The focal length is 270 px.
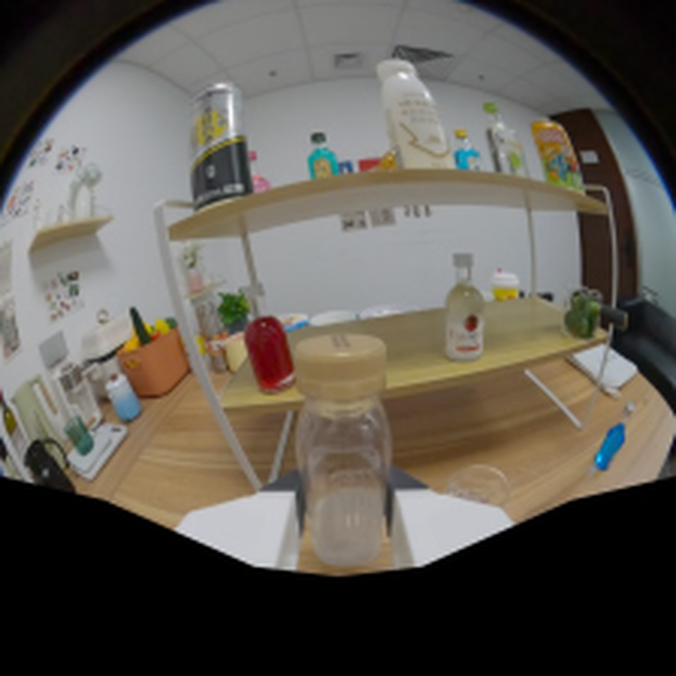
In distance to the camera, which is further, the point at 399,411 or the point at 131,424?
the point at 131,424

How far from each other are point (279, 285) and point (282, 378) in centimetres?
190.7

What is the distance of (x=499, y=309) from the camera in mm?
343

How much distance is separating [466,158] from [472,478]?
369 millimetres

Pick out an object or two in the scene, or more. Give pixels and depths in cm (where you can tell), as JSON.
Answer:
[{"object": "two-tier shelf", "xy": [393, 188]}, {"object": "wooden counter", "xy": [167, 469], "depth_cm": 34.5}, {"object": "clear jar", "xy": [342, 460]}, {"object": "glass", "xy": [484, 487]}]

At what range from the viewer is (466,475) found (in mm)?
206

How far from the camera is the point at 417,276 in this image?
200.5 centimetres

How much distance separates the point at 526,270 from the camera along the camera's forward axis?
1.95m

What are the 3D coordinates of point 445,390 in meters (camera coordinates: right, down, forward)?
(0.197, 0.094, 0.453)

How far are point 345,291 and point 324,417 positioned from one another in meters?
2.01

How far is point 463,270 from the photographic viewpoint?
207 mm

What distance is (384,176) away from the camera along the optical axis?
0.508 ft

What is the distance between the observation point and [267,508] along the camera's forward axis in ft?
0.26

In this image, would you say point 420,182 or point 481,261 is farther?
point 481,261

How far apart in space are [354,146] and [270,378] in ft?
6.80

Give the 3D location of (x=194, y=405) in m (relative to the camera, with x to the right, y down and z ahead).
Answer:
(-0.335, 0.154, 0.538)

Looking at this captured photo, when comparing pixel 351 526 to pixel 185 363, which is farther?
pixel 185 363

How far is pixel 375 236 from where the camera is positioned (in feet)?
6.21
